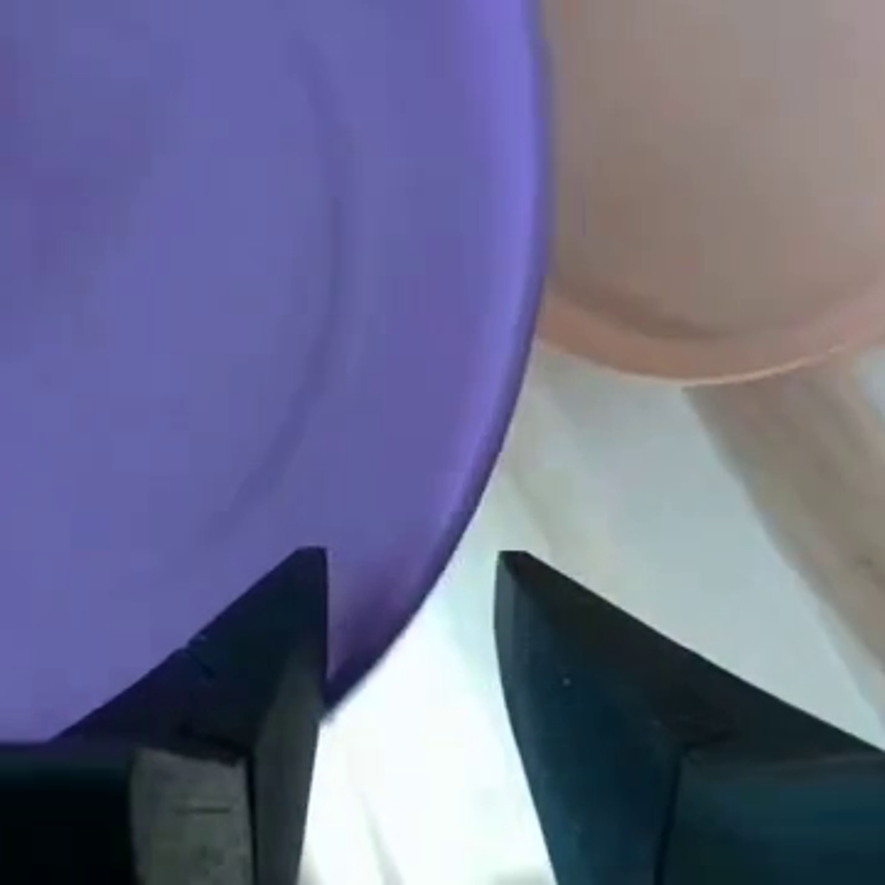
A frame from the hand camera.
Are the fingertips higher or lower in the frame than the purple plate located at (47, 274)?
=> In the frame, the fingertips appear lower than the purple plate located at (47, 274).
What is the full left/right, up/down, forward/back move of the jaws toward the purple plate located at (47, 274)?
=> Travel 6.5 cm left, 3.6 cm up and 5.0 cm forward.
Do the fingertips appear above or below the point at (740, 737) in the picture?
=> In the picture, the fingertips are above the point at (740, 737).
